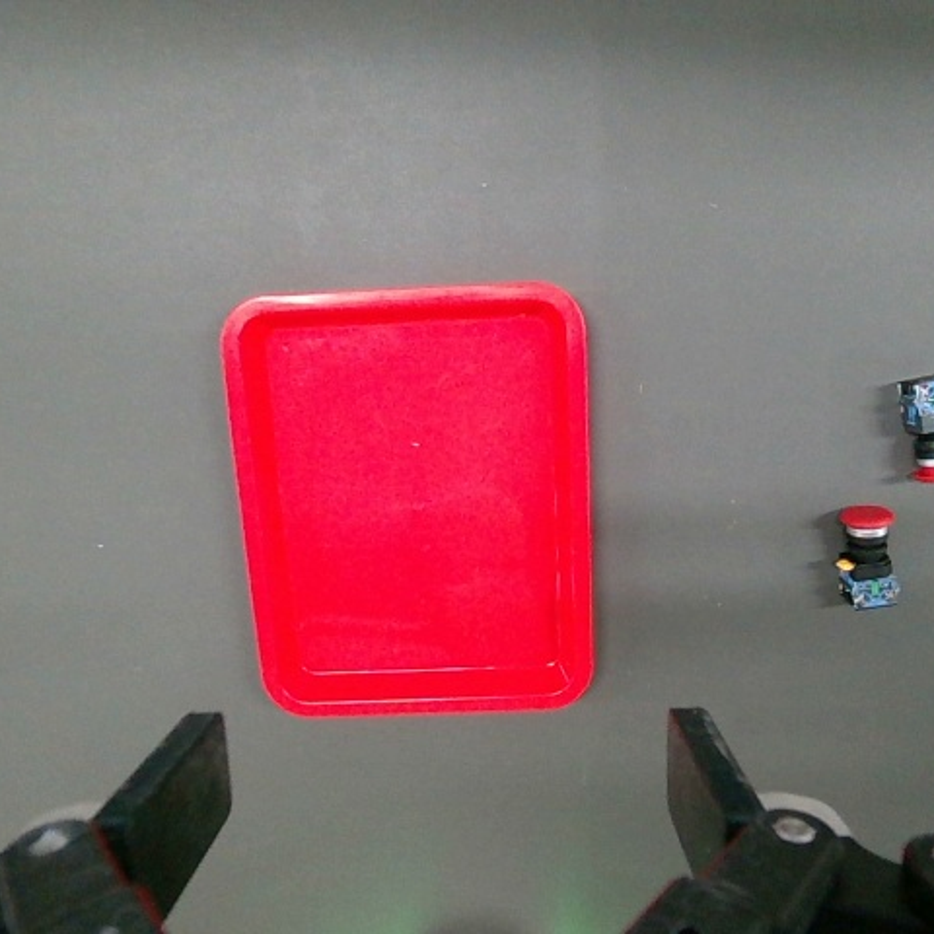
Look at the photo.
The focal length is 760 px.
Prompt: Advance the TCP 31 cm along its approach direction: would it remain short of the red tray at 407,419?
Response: yep

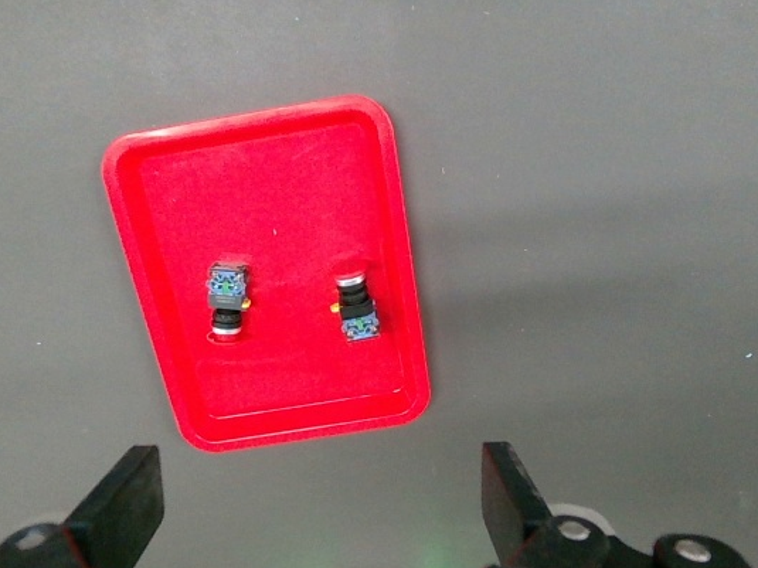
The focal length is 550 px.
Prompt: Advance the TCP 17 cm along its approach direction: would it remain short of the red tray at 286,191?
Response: yep

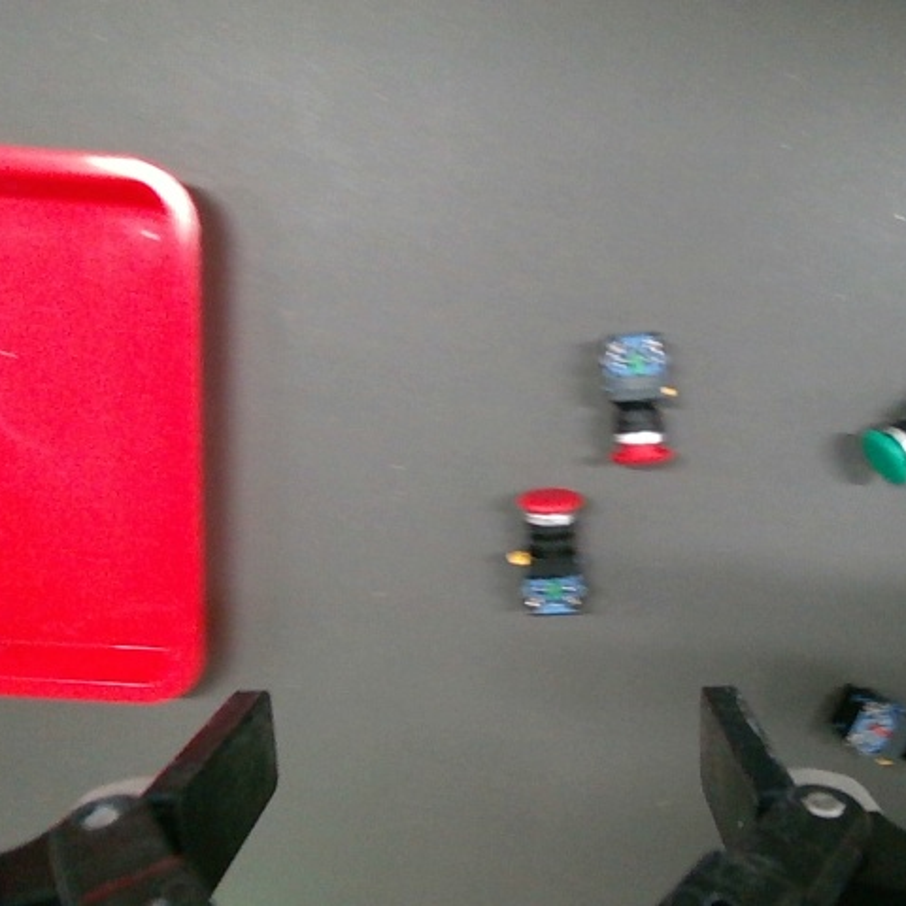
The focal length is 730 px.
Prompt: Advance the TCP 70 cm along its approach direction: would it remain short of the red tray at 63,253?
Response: nope

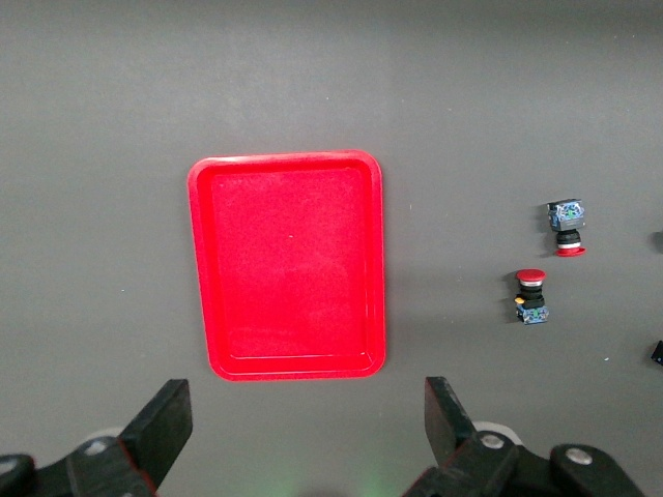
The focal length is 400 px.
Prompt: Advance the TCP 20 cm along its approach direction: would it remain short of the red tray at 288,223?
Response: yep

